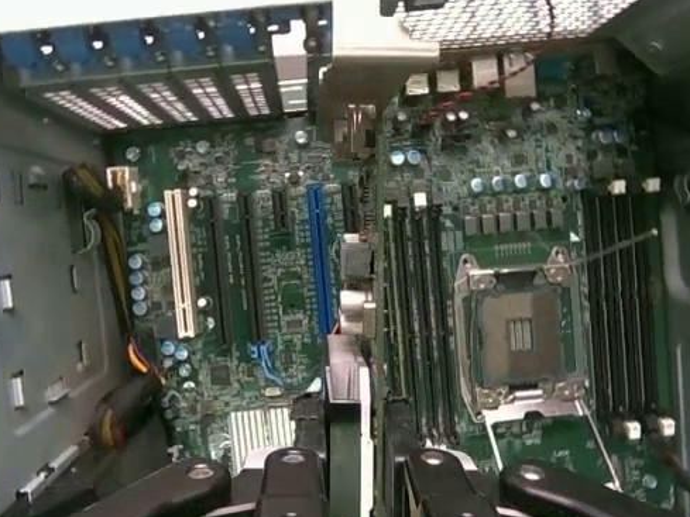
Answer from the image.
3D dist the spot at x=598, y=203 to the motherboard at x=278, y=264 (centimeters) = 19.5
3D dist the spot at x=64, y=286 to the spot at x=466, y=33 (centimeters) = 22.8
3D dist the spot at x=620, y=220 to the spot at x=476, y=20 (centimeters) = 16.1
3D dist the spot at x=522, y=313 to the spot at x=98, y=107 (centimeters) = 26.0
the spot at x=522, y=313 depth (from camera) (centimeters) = 33.8
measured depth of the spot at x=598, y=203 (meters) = 0.338
